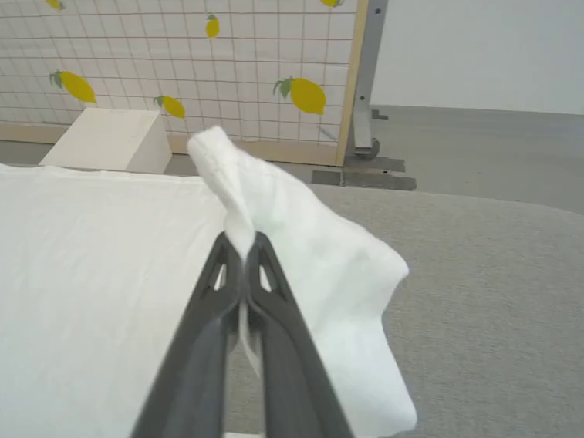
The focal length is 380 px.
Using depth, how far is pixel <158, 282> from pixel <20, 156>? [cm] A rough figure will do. approximately 100 centimeters
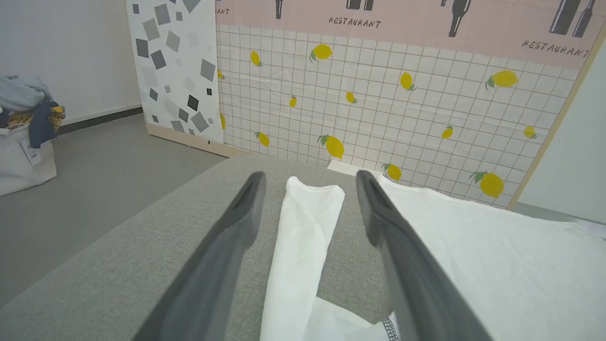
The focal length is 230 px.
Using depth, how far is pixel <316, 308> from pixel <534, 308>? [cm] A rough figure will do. approximately 23 centimeters
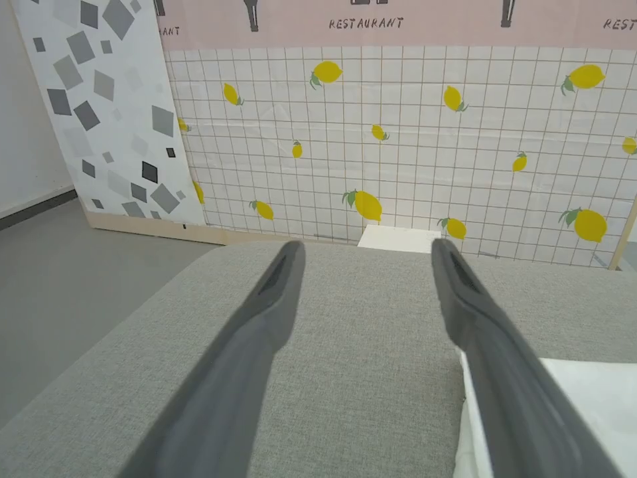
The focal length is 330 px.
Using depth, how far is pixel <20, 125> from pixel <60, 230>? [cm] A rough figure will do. approximately 50 centimeters
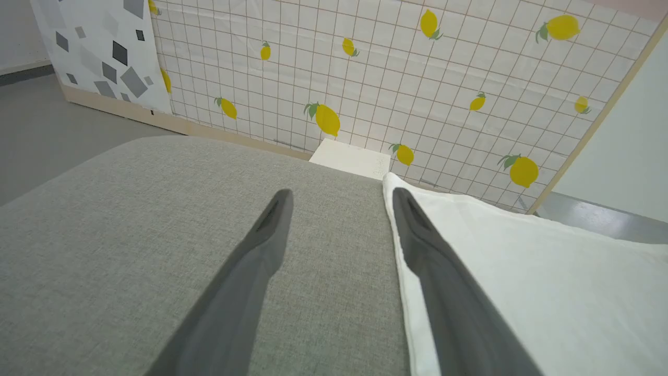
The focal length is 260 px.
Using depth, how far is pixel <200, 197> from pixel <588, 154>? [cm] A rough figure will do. approximately 116 centimeters
